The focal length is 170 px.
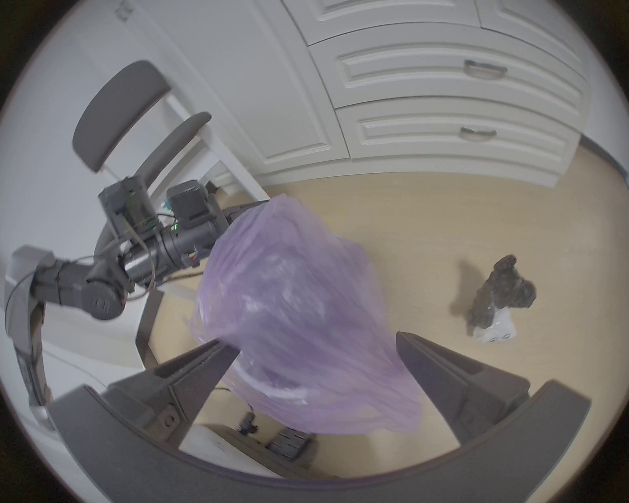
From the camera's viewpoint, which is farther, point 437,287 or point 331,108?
point 331,108

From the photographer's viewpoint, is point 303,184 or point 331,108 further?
point 303,184

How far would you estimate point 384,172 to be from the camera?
55.2 cm

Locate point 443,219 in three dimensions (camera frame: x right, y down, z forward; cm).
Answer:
(36.1, -8.9, 39.7)

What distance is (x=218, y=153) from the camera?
0.862ft

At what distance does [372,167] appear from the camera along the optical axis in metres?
0.548

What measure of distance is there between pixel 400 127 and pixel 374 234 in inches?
12.52

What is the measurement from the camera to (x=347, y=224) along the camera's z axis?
523 mm

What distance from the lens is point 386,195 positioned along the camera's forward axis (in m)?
0.511

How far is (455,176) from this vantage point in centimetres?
43.1

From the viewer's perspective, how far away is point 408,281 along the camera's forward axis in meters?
0.377

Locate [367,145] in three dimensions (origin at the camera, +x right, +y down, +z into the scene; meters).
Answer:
(0.169, -0.333, 0.468)

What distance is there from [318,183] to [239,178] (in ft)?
1.336

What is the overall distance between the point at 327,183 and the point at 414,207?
1.123 ft

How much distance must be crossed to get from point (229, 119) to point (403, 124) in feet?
1.871

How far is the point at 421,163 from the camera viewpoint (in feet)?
1.513

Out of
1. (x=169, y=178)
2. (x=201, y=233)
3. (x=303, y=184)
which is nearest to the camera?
(x=201, y=233)

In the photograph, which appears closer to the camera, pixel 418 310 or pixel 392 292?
pixel 418 310

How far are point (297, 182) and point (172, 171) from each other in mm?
552

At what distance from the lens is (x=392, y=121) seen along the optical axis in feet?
1.210

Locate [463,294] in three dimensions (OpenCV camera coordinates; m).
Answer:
(0.344, 0.097, 0.306)

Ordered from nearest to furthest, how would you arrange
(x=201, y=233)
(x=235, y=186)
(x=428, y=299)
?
(x=201, y=233)
(x=428, y=299)
(x=235, y=186)

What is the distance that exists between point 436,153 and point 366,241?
1.170ft
